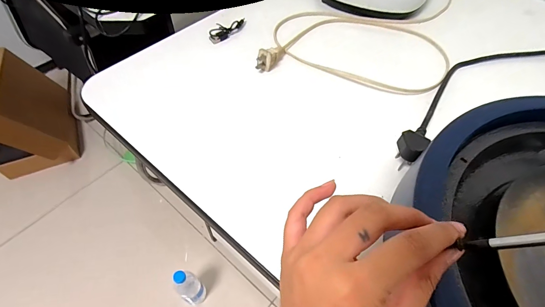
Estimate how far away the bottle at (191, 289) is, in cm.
82.3
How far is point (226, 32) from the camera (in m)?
0.453
